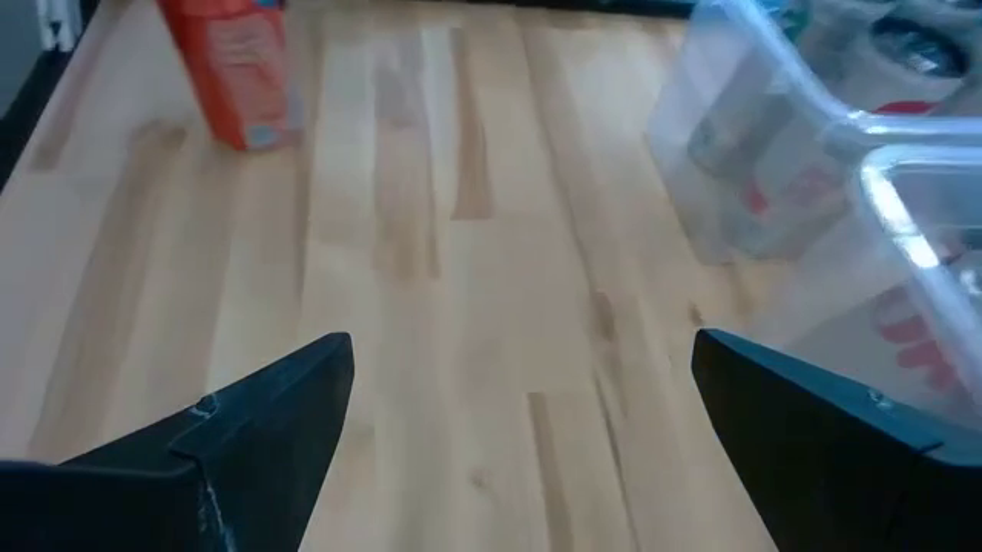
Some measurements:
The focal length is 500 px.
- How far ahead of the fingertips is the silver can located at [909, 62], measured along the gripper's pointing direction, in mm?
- 187 millimeters ahead.
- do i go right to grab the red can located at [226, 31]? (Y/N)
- N.
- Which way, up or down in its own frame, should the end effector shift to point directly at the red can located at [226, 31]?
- In the gripper's frame, pointing straight at the red can located at [226, 31] requires the gripper to move up.
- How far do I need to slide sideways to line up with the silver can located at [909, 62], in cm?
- For the silver can located at [909, 62]: 21.1 centimeters right.
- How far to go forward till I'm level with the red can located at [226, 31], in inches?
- About 8.8 inches along the axis.
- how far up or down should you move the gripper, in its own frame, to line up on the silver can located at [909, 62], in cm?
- For the arm to point straight at the silver can located at [909, 62], its up/down shift in the gripper's frame is 6.9 centimeters up.
